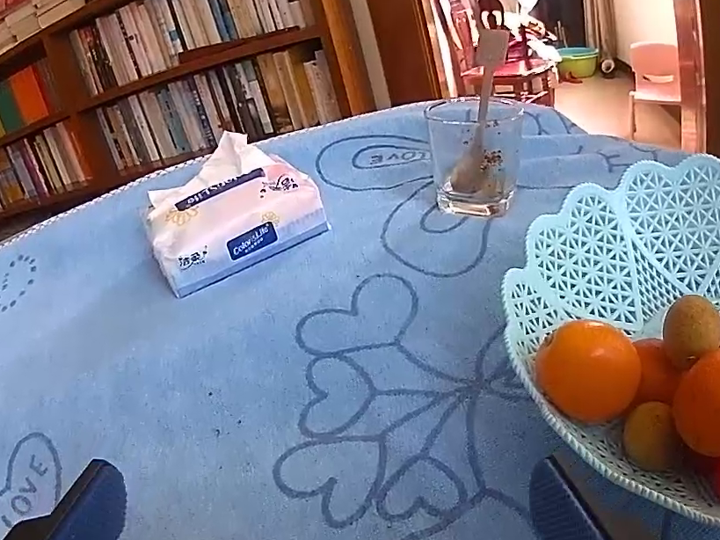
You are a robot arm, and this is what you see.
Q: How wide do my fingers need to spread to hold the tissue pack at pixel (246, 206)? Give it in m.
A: About 0.120 m
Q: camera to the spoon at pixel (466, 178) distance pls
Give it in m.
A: About 0.371 m
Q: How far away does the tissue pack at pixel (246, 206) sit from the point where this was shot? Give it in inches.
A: About 14.9 in
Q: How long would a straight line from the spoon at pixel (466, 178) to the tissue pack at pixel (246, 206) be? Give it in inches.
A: About 6.2 in
